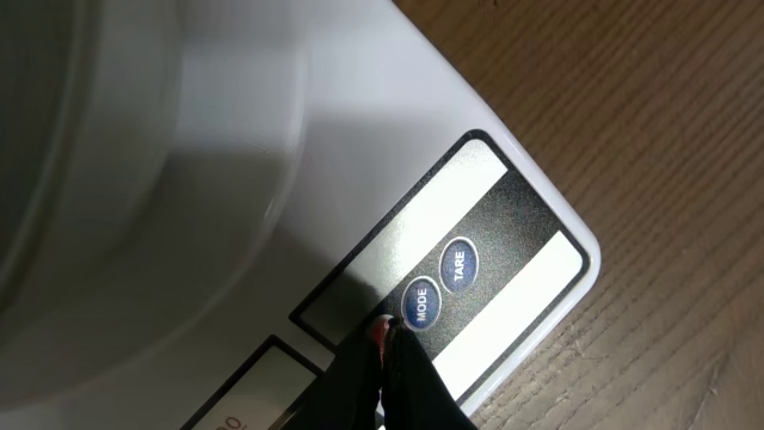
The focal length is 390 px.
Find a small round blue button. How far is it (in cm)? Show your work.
Position in the image: (420, 305)
Endpoints: (421, 277), (421, 330)
Apparent span = 330 - 277 = 53 px
Physical span: about 1.5 cm
Distance from the camera = focal length * physical span / apparent span = 390 * 1.5 / 53 = 11.0 cm
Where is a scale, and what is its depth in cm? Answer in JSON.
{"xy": [410, 221], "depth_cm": 9.9}
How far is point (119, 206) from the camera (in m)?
0.08
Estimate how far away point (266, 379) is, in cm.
9.8
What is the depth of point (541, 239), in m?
0.11
